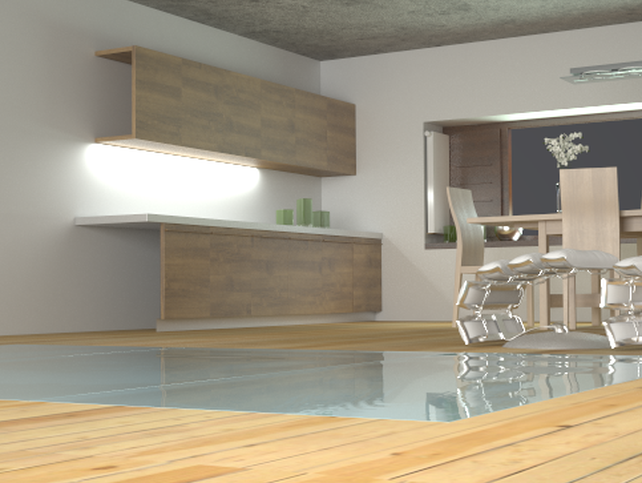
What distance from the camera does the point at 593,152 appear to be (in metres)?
10.2

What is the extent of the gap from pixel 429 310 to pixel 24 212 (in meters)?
3.99

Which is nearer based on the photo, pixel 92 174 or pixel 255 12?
pixel 92 174

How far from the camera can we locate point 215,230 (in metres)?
8.63

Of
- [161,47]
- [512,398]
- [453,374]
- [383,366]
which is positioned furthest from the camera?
[161,47]

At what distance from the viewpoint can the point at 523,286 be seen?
5.66 metres

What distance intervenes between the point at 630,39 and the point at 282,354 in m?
5.85

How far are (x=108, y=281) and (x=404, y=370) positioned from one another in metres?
5.15

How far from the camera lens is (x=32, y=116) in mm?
7992

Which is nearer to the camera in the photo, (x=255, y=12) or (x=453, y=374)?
(x=453, y=374)

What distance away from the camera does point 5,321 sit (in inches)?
304

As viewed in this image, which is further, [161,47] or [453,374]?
[161,47]

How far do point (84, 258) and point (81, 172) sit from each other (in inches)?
24.0

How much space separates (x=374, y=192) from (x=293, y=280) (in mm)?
1691

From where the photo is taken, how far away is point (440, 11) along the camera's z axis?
920cm

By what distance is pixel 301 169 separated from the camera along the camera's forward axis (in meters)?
10.4

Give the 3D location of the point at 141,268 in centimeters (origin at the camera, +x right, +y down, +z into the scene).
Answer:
(-134, 20, 889)

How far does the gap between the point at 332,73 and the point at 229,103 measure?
208 cm

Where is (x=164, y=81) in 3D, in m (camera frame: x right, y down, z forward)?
(-1.13, -1.15, 8.58)

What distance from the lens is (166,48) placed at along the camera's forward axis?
30.3 ft

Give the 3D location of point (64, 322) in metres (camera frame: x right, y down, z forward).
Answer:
(-1.76, 0.56, 8.18)

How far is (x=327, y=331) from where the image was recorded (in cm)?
773

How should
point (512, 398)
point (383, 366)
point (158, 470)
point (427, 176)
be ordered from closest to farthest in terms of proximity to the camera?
point (158, 470), point (512, 398), point (383, 366), point (427, 176)
